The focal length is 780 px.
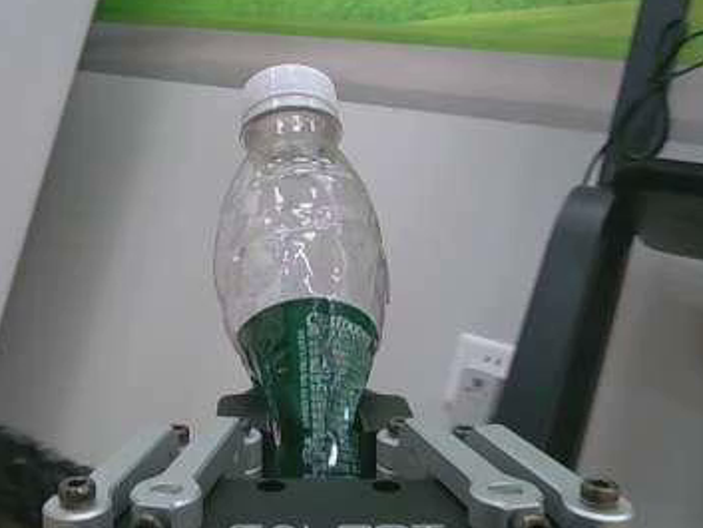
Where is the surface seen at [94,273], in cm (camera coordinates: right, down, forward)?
(-39.2, 1.5, 115.5)

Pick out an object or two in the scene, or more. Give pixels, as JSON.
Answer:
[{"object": "clear bottle", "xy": [303, 271]}]

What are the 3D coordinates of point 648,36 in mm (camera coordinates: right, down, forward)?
(280, -217, 764)

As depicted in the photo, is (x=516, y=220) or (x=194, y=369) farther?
(x=194, y=369)

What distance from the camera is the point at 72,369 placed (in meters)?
1.15

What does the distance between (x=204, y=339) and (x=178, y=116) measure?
0.34 metres

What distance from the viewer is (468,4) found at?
3.221 ft

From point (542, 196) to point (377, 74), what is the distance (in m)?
0.27

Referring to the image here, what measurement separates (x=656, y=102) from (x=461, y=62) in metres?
0.28

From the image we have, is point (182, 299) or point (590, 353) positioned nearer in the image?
point (590, 353)

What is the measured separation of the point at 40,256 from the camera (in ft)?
3.96

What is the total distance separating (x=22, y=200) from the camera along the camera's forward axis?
933mm

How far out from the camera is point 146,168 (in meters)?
1.15

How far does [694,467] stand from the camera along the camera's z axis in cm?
81.3

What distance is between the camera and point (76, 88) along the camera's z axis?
1.23 m

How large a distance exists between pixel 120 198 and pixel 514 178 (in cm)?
58.8

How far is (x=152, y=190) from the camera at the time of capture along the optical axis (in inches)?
44.75

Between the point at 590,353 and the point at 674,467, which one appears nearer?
the point at 590,353
